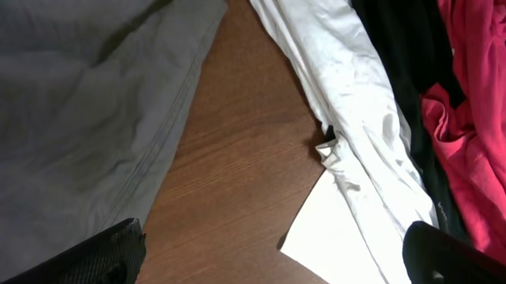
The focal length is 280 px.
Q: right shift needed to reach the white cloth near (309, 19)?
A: yes
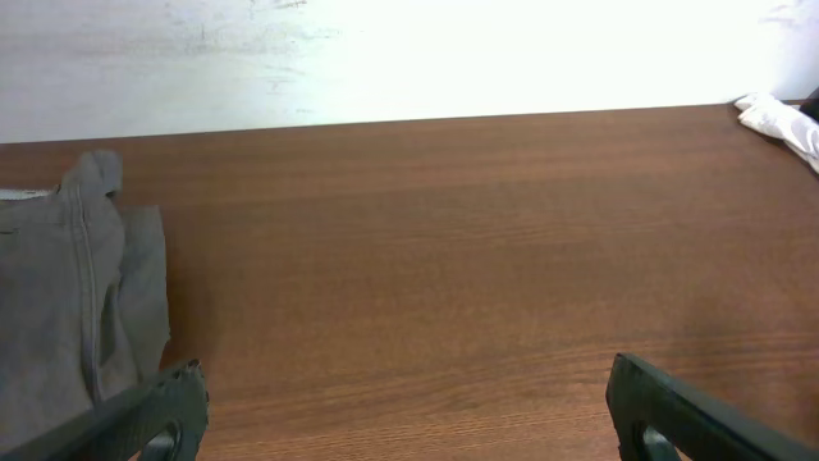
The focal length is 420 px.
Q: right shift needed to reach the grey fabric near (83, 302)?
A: no
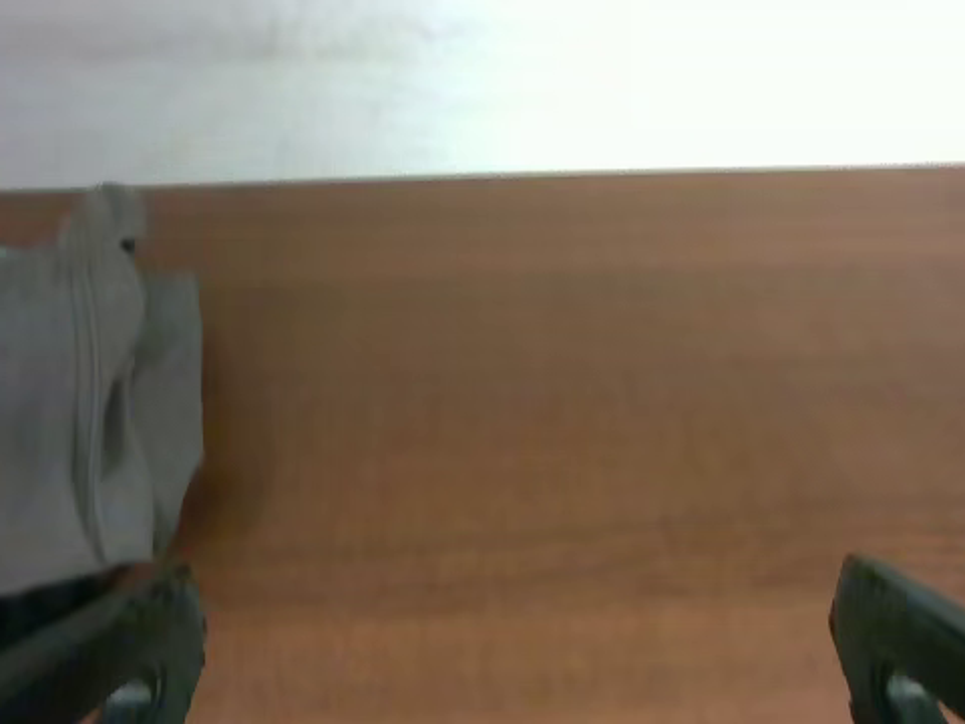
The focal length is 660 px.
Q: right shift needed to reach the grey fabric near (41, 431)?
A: no
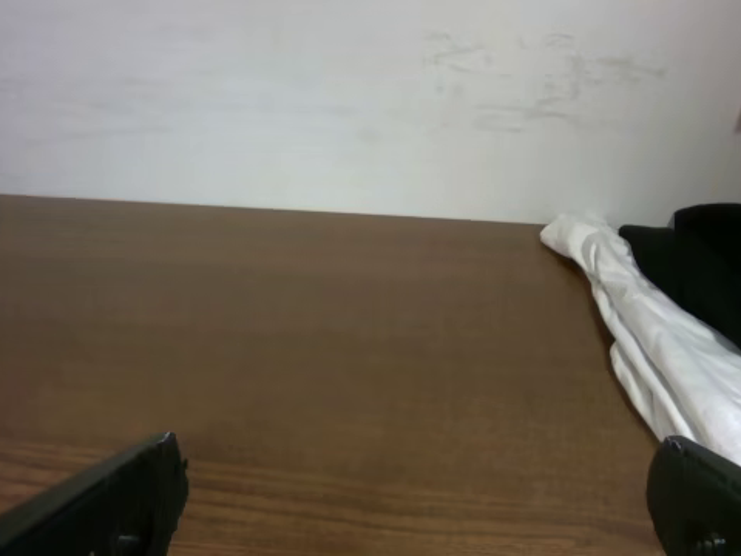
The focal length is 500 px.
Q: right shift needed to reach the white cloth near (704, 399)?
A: yes
